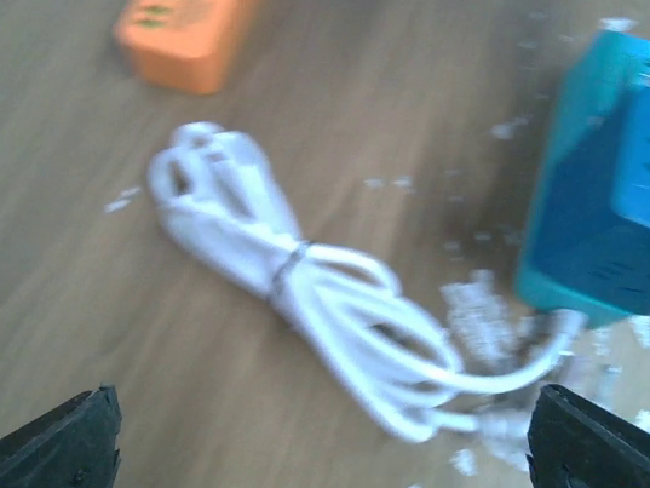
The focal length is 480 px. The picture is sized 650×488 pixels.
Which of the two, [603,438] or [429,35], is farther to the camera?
[429,35]

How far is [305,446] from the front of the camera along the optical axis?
0.212 m

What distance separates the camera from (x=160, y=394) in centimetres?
21.6

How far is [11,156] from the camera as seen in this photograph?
25.3cm

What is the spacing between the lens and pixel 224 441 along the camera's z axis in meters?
0.211

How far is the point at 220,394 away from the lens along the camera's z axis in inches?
8.56

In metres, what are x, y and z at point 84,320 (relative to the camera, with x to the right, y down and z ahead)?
(-0.116, 0.037, 0.225)

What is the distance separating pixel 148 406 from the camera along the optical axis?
214 mm

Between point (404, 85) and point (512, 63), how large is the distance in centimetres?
7.0

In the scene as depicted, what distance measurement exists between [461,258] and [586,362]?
77 millimetres

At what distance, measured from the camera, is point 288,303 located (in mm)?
207

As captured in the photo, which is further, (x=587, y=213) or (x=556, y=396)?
(x=587, y=213)

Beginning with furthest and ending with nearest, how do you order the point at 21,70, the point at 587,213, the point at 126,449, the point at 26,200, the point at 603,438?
the point at 21,70 → the point at 26,200 → the point at 126,449 → the point at 587,213 → the point at 603,438

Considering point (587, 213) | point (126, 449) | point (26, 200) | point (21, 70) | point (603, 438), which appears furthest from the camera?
point (21, 70)

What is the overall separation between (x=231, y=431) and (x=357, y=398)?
0.194 feet

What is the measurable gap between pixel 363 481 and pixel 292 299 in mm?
87

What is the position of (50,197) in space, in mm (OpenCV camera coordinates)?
(-144, -24, 246)

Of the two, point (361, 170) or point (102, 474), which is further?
point (361, 170)

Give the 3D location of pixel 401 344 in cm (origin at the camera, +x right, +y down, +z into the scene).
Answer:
(3.7, 4.8, 22.9)

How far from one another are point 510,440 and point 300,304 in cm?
11.3

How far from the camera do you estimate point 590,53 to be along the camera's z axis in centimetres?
26.1

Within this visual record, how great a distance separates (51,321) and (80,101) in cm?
12.5

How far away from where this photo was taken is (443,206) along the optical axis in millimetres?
255
